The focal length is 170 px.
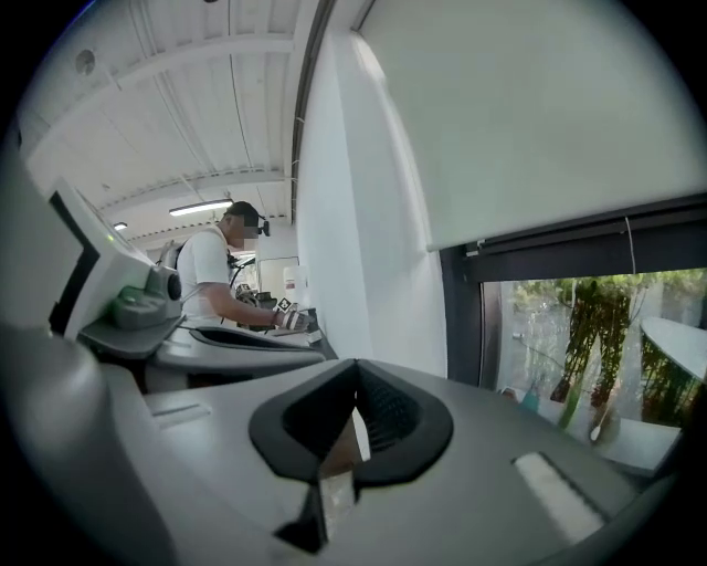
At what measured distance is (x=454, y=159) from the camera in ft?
0.90

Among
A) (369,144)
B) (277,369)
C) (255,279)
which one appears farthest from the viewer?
(255,279)

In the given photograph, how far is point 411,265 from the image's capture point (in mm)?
370

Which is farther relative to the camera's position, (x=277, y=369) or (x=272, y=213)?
(x=272, y=213)

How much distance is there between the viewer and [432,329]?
1.266ft

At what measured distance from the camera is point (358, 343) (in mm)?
401

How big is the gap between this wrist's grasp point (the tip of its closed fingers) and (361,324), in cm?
26.7

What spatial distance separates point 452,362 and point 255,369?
0.49 meters

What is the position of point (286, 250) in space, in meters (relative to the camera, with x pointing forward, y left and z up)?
(3.563, 1.541, 0.668)

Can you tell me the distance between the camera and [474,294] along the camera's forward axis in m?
0.40

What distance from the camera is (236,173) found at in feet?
6.70

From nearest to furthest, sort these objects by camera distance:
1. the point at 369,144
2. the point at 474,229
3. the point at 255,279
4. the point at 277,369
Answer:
the point at 277,369, the point at 474,229, the point at 369,144, the point at 255,279

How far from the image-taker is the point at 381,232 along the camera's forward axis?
1.141ft

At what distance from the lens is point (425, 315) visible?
1.245 ft

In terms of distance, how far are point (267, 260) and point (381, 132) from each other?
363.3 cm

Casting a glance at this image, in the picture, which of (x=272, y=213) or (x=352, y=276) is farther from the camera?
(x=272, y=213)

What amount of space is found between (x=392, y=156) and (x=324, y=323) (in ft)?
2.72

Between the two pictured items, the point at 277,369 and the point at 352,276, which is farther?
the point at 352,276

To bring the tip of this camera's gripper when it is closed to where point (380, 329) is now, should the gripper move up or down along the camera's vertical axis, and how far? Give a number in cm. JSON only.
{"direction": "down", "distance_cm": 5.2}

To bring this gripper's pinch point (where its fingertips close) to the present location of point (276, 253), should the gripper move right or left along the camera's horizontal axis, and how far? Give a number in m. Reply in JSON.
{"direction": "left", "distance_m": 1.753}

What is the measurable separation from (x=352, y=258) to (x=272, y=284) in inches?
136.86

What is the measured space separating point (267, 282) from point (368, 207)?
140.73 inches

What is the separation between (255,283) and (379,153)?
12.315ft

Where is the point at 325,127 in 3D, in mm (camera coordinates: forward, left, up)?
(508, 116, 593)

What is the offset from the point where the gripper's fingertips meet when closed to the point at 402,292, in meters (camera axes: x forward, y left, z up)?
(0.252, -0.112, 0.026)

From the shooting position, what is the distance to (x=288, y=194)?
263.1cm

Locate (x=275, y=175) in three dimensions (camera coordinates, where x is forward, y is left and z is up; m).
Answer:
(2.254, 1.268, 1.675)
